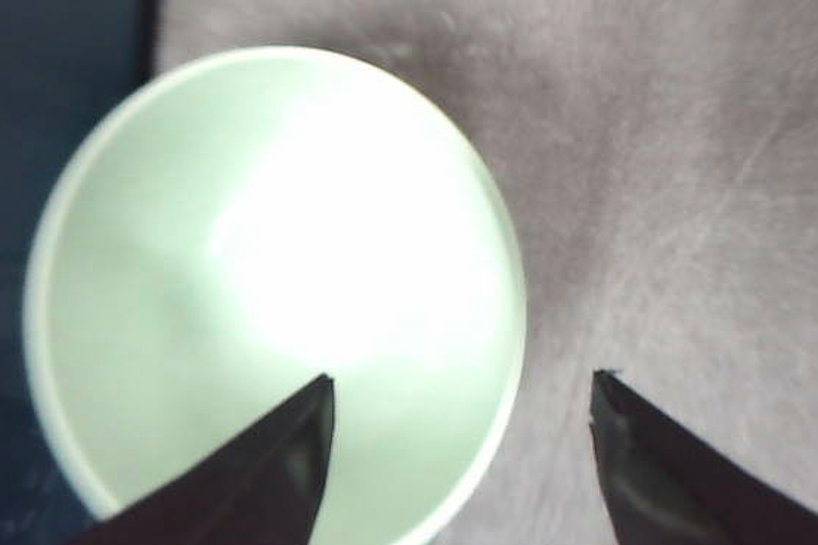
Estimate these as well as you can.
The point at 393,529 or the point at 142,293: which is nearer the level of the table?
The point at 142,293 is lower.
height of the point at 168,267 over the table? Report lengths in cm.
Its height is 2 cm.
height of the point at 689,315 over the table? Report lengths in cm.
Its height is 0 cm.
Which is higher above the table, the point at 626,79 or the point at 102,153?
It's the point at 102,153.
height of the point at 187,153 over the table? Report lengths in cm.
It's 3 cm up.
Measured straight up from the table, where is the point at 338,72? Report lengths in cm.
It's 5 cm up.
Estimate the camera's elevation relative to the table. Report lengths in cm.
The camera is at 21 cm.
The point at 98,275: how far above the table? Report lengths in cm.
It's 4 cm up.
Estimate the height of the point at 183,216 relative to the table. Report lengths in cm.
It's 2 cm up.
